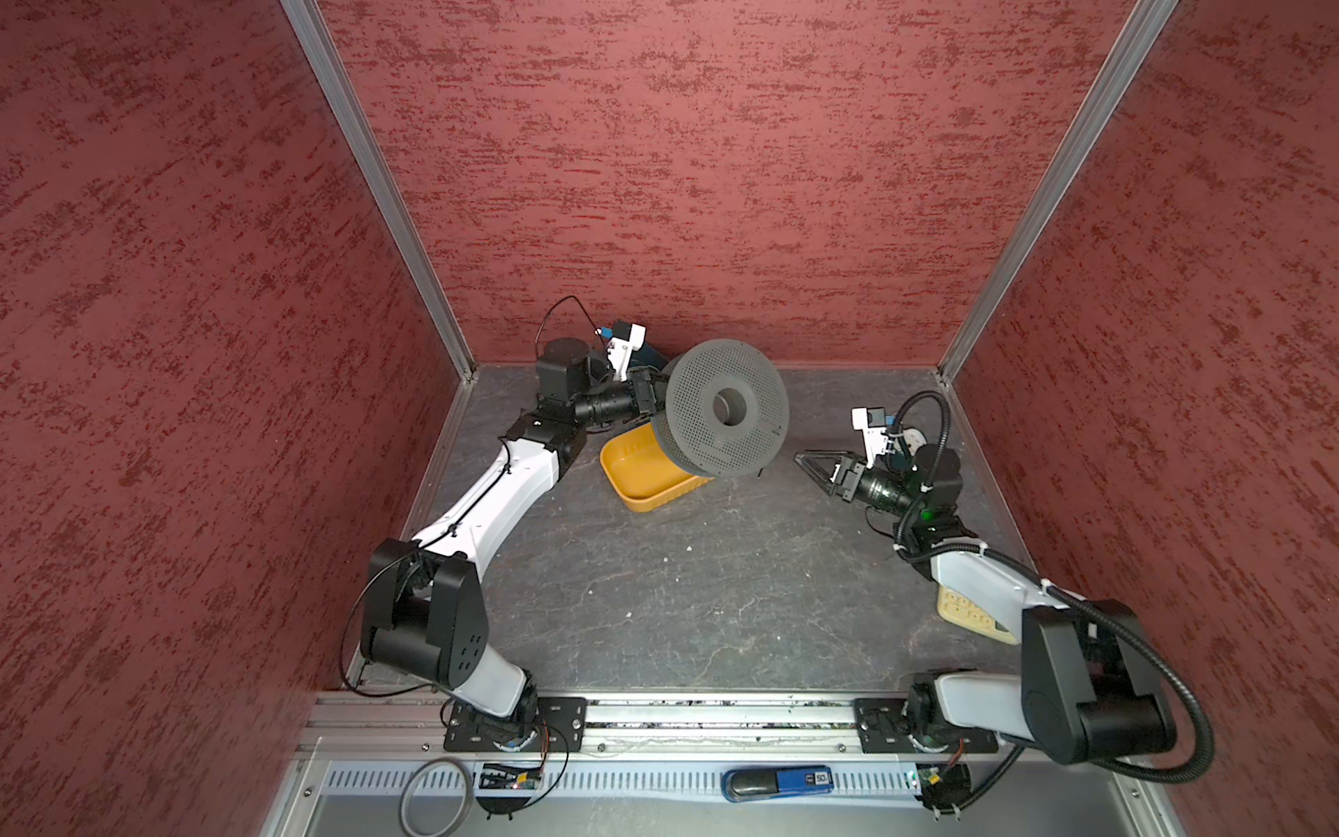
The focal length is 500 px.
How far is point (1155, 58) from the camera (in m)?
0.717
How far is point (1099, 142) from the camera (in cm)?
82.3
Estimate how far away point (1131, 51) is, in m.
0.738
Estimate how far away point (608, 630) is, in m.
0.855
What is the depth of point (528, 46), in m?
0.750
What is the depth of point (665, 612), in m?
0.870
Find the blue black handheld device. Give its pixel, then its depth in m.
(737, 784), 0.668 m
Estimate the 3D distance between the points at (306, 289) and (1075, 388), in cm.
125.0
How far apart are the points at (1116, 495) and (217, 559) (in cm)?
125.2
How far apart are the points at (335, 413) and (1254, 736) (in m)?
1.314
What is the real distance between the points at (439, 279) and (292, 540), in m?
0.593
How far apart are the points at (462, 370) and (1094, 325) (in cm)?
130.0
